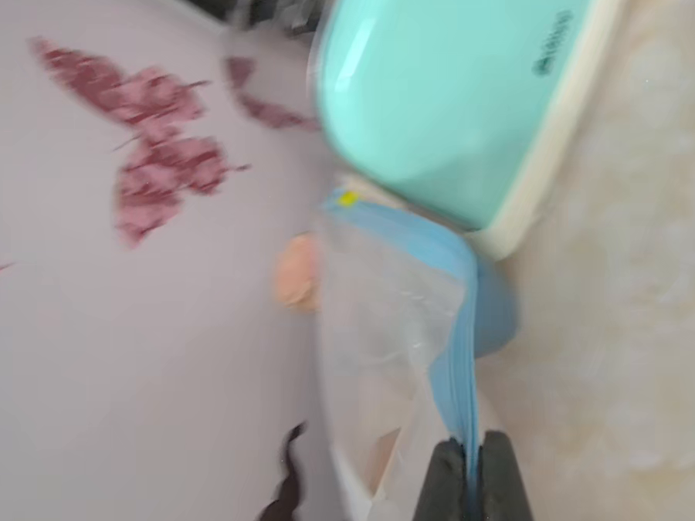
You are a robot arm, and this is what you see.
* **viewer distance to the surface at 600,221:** 308 mm
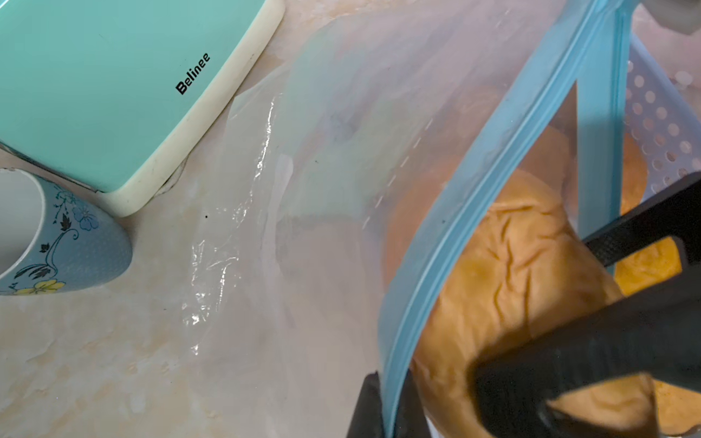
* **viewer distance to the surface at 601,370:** 67 mm
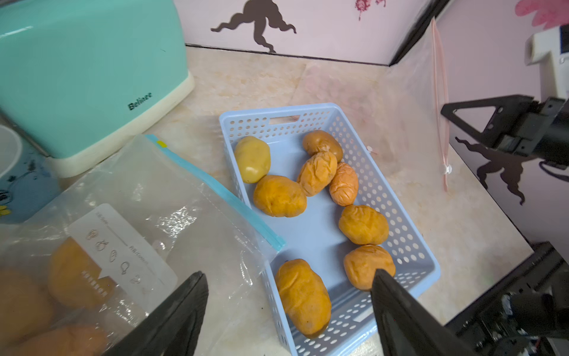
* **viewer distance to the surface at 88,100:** 249 mm
